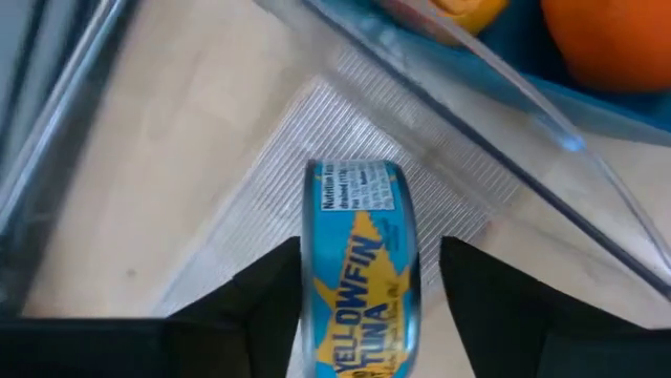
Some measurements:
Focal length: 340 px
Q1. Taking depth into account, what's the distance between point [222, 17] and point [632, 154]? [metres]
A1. approx 0.210 metres

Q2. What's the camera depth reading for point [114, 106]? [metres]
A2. Roughly 0.199 metres.

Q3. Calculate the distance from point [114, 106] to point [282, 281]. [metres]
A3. Straight line: 0.185 metres.

